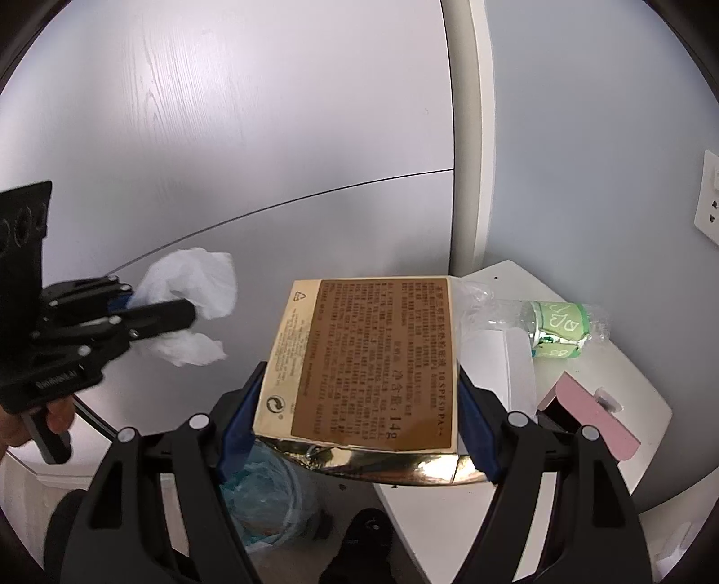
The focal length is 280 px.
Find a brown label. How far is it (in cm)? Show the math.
Pixel: (368, 364)
Endpoints: (304, 362), (454, 365)
Span in pixels = sqrt((454 - 304)^2 + (365 - 362)^2) = 150 px
Real span: about 5.9 cm
Depth = focal length * real span / span in pixels = 280 * 5.9 / 150 = 11.0 cm
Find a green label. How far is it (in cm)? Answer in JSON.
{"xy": [557, 324], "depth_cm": 23.0}
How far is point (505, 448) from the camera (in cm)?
6.5
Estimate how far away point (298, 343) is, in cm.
11.2
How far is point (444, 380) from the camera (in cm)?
9.5
